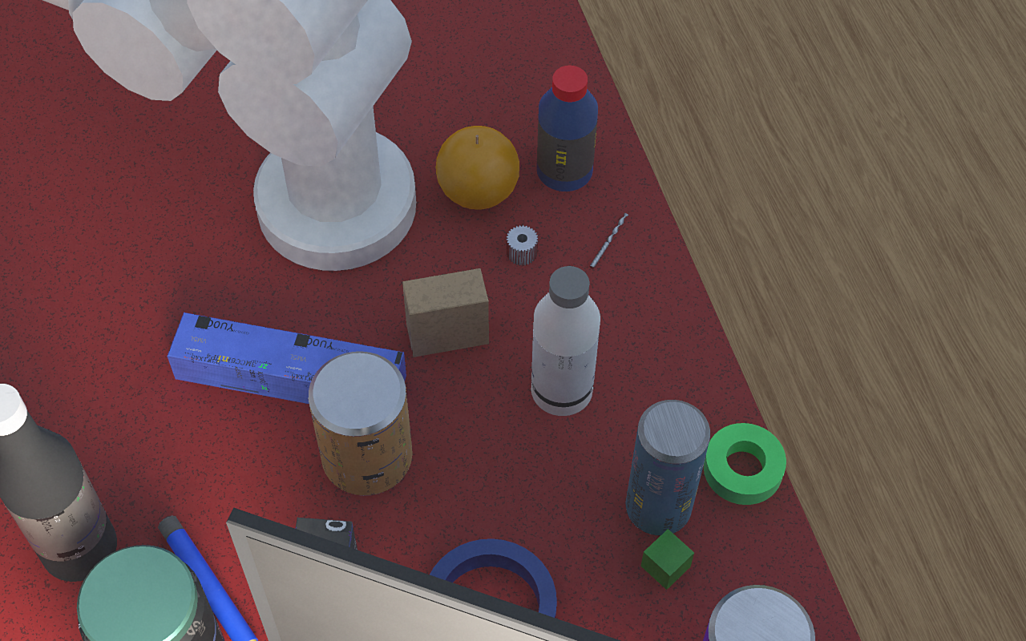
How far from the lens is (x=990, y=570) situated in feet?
7.159

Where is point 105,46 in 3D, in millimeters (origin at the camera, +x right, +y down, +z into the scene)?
(-344, -231, 1282)

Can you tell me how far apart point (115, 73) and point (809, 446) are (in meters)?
1.319

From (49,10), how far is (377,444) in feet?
2.107

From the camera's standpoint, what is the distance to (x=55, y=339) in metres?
1.302

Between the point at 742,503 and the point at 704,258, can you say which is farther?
the point at 704,258

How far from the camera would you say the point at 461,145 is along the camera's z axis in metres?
1.333

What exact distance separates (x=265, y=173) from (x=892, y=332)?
1333 mm

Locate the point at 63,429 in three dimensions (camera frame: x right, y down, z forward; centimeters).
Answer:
(-37.1, 9.0, 125.5)

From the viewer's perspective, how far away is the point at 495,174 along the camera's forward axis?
132.9cm

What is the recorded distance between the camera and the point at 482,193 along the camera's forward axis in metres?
1.334

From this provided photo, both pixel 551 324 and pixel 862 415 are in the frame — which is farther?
pixel 862 415

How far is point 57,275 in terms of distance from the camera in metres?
1.337

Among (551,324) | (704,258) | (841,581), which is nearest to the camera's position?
(551,324)

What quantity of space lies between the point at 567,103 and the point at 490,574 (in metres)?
0.407

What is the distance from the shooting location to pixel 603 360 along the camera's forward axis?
1.295 metres

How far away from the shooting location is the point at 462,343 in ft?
4.239
